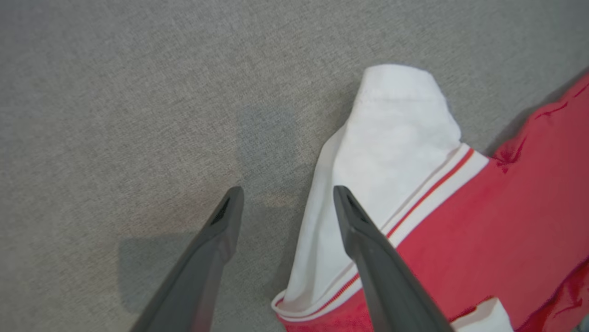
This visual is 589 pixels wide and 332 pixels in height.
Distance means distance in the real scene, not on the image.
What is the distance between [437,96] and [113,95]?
0.583 ft

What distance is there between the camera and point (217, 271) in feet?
0.241

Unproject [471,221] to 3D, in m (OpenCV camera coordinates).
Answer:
(0.124, 0.032, 0.155)

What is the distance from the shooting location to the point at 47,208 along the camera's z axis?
0.104m

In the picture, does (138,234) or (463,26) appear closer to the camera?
(138,234)

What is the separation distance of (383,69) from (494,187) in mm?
118

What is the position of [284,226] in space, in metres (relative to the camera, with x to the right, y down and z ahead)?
(-0.005, 0.028, 0.126)

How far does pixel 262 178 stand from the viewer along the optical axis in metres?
0.123

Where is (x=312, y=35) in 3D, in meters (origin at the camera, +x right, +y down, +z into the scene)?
(0.010, -0.082, 0.130)

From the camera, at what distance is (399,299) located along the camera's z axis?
0.059m

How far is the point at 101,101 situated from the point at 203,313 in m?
0.114

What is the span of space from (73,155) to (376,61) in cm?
17.2

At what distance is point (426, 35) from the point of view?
145 mm

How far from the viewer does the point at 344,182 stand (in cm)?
13.0

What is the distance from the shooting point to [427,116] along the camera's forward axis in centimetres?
13.2

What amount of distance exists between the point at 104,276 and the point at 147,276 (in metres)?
0.020

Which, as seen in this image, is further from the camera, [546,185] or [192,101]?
[546,185]

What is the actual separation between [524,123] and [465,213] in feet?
0.292

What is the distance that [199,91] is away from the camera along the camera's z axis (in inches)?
4.64

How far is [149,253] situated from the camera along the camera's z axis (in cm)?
11.2

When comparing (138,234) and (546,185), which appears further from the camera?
(546,185)
